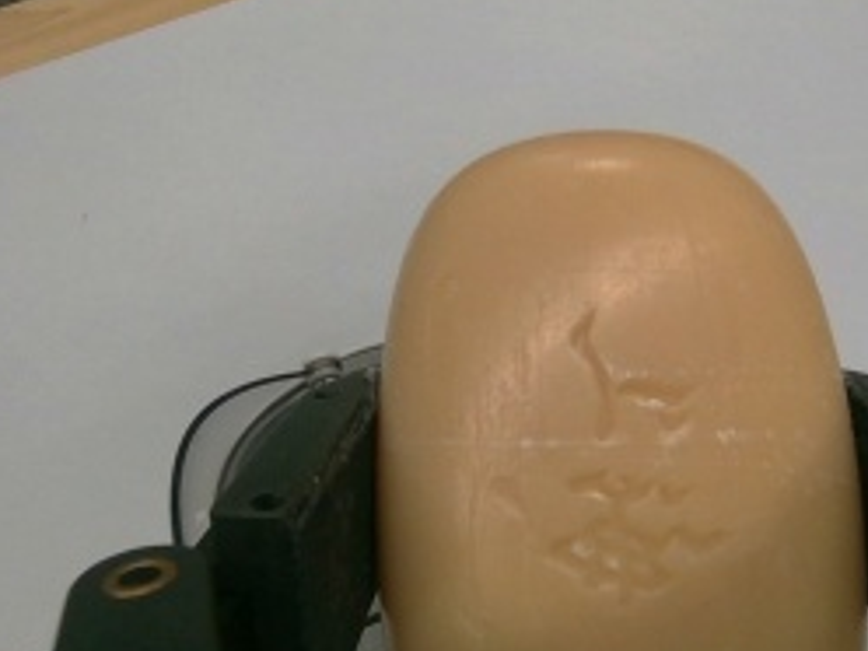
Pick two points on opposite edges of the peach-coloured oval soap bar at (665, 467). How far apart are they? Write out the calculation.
Real span ≈ 5.2 cm
Endpoints: (383, 467), (852, 467)
Span in pixels = 852 - 383 = 469 px
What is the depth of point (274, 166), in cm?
29.0
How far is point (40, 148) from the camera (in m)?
0.30
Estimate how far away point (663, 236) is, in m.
0.09
